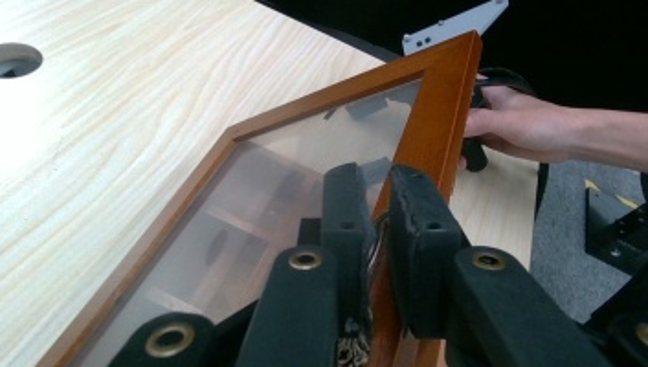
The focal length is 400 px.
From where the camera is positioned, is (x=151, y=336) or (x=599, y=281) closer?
(x=151, y=336)

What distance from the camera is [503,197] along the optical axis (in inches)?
16.38

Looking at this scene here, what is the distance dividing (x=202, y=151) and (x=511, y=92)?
282 mm

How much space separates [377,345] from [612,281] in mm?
1547

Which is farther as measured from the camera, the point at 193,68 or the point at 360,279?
the point at 193,68

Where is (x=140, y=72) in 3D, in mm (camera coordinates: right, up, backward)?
(-184, 112, -401)

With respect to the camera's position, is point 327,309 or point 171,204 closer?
point 327,309

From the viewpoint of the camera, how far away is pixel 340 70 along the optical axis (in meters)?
0.474

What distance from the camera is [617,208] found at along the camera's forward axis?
4.849 feet

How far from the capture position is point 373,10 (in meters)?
0.689

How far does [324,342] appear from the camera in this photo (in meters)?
0.056

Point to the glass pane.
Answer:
(287, 164)

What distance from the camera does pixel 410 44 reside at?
12.67 inches

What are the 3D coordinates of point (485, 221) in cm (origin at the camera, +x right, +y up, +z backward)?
(16.1, -3.7, -39.2)

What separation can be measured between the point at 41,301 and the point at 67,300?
0.014 metres

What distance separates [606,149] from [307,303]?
1.205 ft

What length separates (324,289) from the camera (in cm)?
6.6

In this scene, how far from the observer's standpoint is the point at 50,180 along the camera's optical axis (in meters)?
0.315
